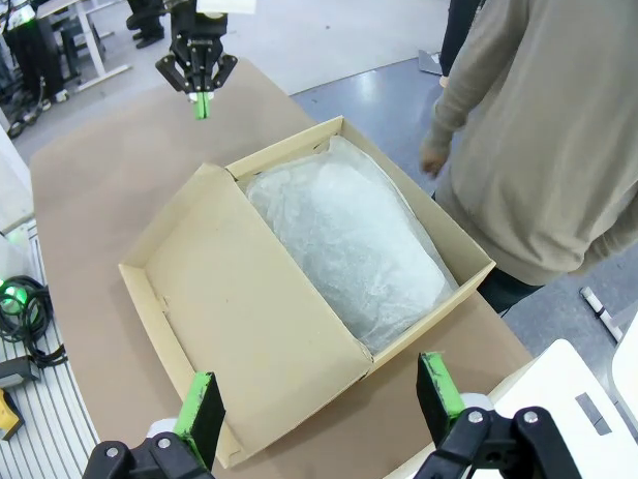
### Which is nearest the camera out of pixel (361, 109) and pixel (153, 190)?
pixel (153, 190)

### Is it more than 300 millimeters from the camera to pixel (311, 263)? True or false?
true

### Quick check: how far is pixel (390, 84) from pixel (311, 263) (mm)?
1869 millimeters

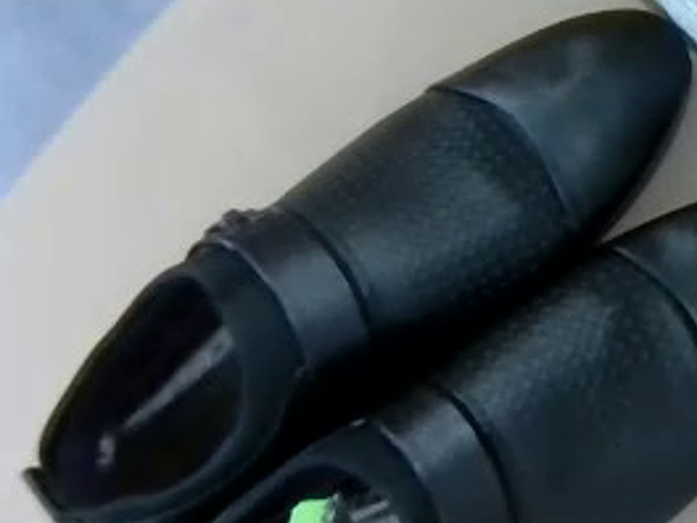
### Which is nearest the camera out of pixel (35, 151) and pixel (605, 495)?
pixel (605, 495)

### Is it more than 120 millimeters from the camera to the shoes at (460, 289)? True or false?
true

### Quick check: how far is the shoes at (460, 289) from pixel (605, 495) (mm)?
81 millimeters

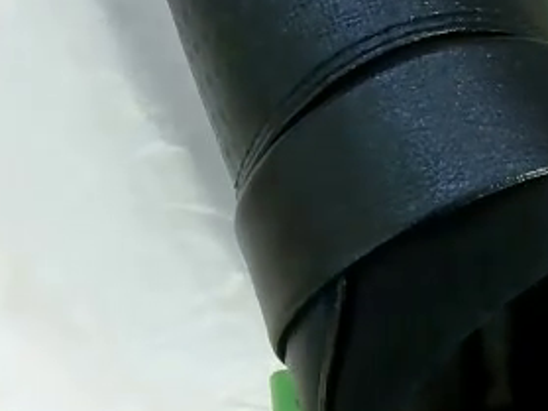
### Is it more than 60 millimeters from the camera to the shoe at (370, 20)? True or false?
true

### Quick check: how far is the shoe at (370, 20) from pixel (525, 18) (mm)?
27 millimeters

